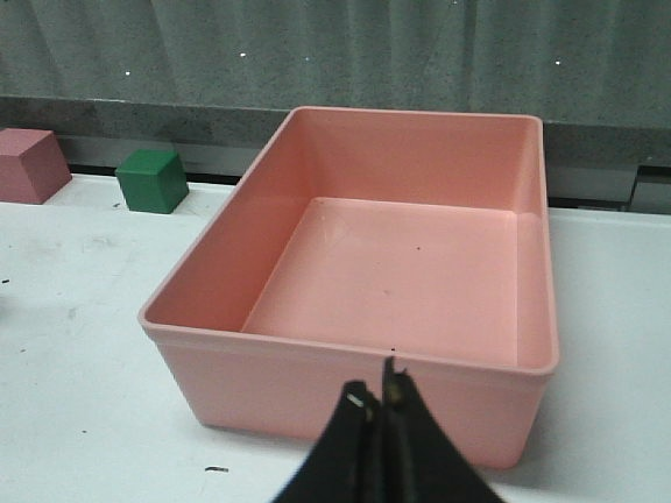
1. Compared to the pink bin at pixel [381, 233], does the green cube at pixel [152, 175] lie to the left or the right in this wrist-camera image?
Left.
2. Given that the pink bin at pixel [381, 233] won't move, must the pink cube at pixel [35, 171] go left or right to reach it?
Right.
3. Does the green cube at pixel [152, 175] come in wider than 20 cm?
No.
